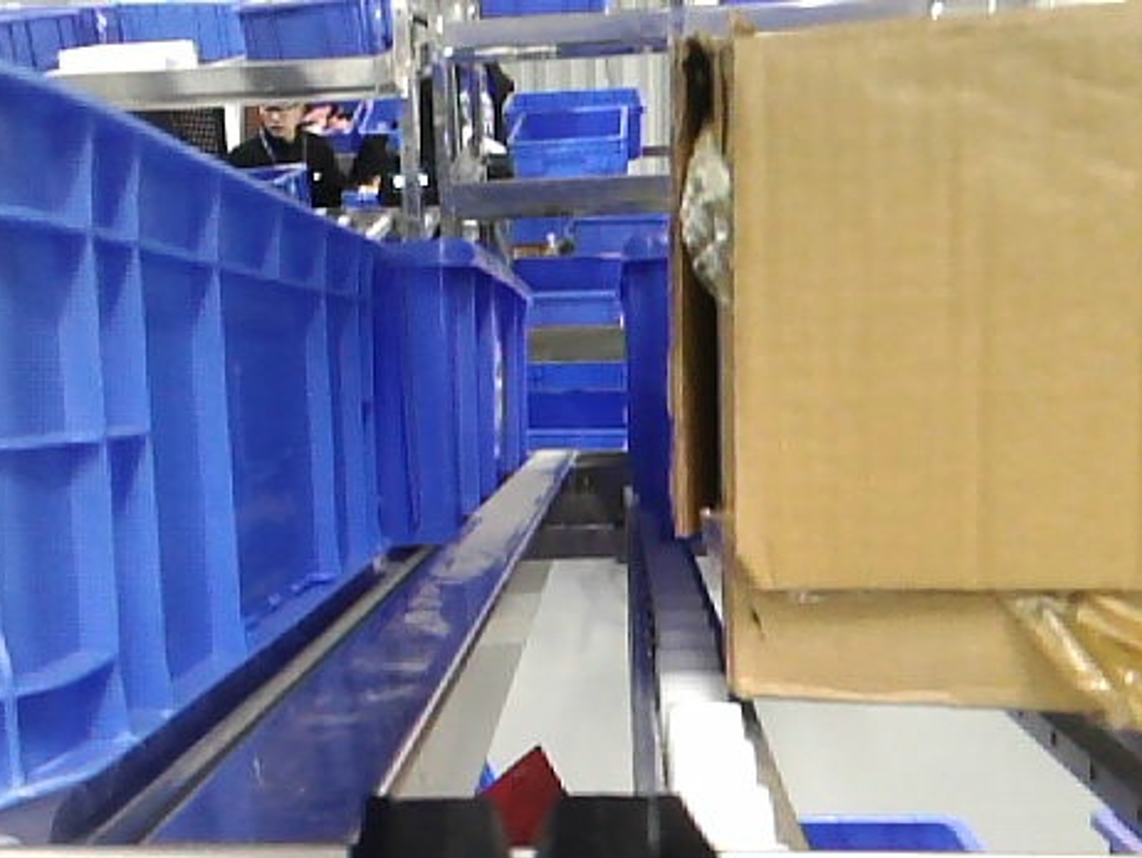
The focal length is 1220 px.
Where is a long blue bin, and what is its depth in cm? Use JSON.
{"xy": [18, 530], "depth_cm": 28.0}
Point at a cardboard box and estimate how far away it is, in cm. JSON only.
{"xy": [1012, 339], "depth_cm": 33.5}
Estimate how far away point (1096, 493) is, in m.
0.336
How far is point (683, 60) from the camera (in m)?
0.361
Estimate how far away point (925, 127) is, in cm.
33.3
